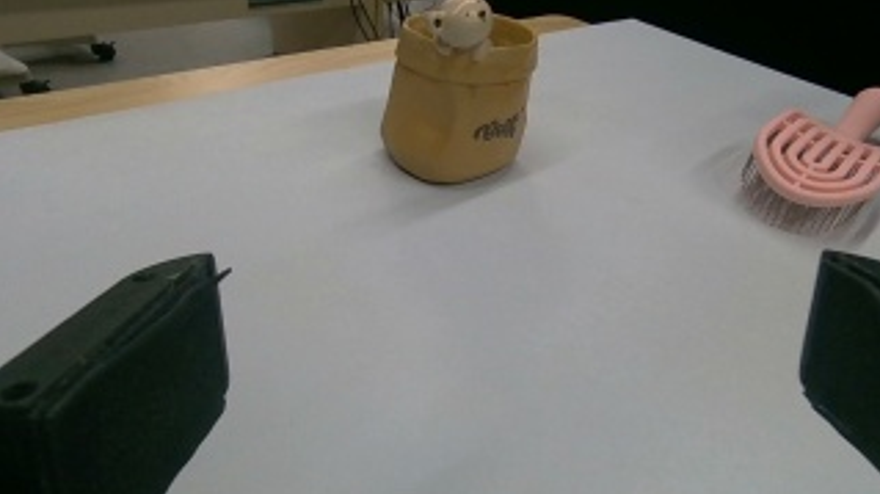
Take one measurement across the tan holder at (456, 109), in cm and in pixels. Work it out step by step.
Actual size ≈ 7.3 cm
Edge pixels: (394, 86), (524, 108)
Apparent size = √((524 − 394)² + (108 − 86)²) = 132 px
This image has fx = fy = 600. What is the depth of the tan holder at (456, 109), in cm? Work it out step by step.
Depth = focal length × actual size ÷ apparent size = 600 × 7.3 ÷ 132 = 33.2 cm
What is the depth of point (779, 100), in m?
0.522
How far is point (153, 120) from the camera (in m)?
0.366
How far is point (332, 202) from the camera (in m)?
0.313
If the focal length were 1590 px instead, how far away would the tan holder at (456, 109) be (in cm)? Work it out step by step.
Depth = focal length × actual size ÷ apparent size = 1590 × 7.3 ÷ 132 = 87.9 cm
